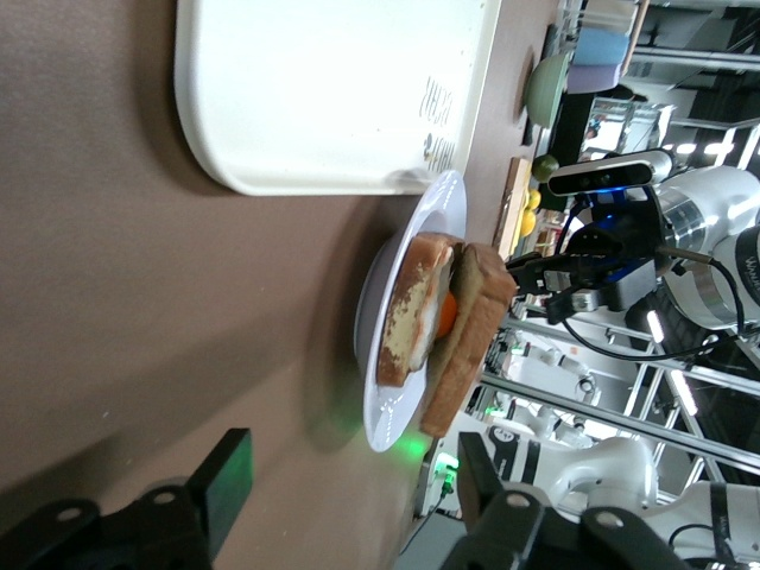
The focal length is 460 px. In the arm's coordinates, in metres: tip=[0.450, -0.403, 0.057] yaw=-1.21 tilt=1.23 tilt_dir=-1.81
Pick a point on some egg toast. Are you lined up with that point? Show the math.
Egg toast: at (410, 316)
Going straight down, the gripper lands at: (207, 407)
Error right in the picture ≈ 0.120 m
Error up in the picture ≈ -0.033 m, after correcting for the viewing angle (in raw pixels, the point is above the landing spot)
Picture right, in the arm's axes = (cos(yaw), sin(yaw)) = (cos(-1.21), sin(-1.21)) = (0.353, -0.936)
Picture up, in the arm's axes = (-sin(yaw), cos(yaw)) = (0.936, 0.353)
Move = error right * picture right + error up * picture up = 0.120 * (0.353, -0.936) + (-0.033) * (0.936, 0.353) = (0.011, -0.124) m
Target = tip + move = (0.450, -0.403) + (0.011, -0.124) = (0.461, -0.527) m
Distance to move = sqrt(0.011^2 + (-0.124)^2) = 0.124 m
Lined up (within 0.02 m)? 0.124 >= 0.02, so no
